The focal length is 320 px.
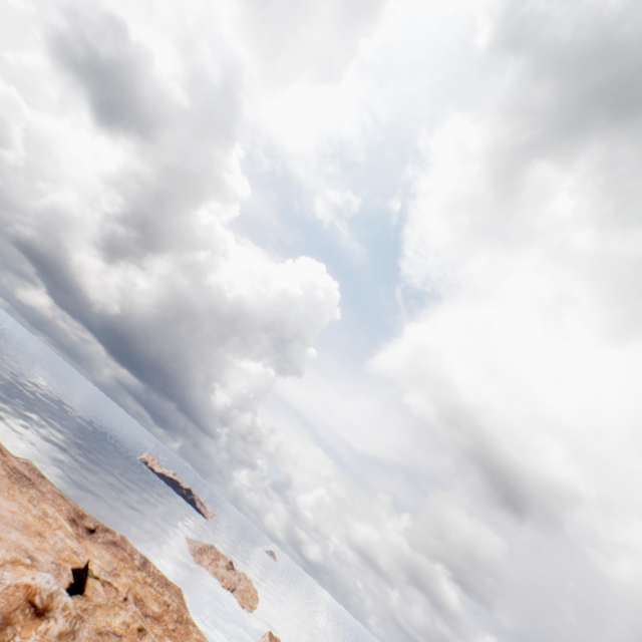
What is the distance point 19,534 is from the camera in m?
23.5

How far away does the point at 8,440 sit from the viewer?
212 ft

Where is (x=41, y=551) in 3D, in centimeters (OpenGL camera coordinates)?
(-2089, -1721, -2400)

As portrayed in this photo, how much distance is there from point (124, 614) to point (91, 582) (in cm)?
1020

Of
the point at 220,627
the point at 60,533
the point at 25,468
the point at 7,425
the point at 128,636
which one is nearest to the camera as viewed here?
the point at 128,636

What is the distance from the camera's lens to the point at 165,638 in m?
34.1

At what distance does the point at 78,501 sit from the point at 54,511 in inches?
1827

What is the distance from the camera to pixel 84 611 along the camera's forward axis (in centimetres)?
2177

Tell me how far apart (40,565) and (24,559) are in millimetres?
1604

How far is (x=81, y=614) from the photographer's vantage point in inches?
782

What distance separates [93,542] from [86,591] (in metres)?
10.6

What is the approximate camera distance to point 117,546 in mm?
39531

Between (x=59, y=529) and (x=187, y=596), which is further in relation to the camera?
(x=187, y=596)

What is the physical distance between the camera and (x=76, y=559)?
27.0 m

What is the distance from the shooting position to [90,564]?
33.0 meters

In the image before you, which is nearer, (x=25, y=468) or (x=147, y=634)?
(x=147, y=634)

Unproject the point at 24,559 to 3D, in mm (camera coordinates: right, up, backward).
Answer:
(-20027, -16096, -21688)

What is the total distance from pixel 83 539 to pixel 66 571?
1312cm

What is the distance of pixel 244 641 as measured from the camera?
69250mm

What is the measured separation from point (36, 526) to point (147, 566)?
2268cm

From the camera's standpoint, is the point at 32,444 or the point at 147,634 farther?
the point at 32,444

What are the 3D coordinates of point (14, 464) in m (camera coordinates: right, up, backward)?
(-28.66, -13.46, -30.02)

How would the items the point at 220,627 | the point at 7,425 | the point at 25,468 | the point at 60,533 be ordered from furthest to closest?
the point at 7,425 > the point at 220,627 > the point at 25,468 > the point at 60,533
